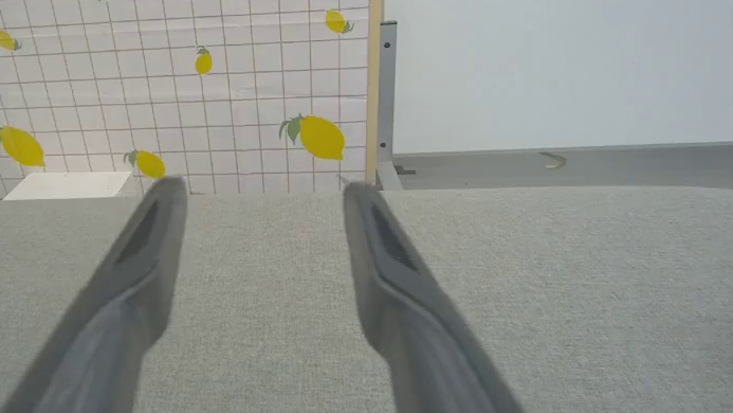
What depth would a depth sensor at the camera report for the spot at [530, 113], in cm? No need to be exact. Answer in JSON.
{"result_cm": 117}
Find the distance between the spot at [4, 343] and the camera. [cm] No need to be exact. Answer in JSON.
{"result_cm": 28}
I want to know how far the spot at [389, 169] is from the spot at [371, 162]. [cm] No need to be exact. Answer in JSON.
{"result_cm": 14}
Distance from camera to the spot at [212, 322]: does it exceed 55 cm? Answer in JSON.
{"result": false}
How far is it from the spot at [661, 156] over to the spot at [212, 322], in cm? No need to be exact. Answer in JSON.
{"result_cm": 120}
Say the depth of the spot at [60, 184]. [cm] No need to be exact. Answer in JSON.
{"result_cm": 90}
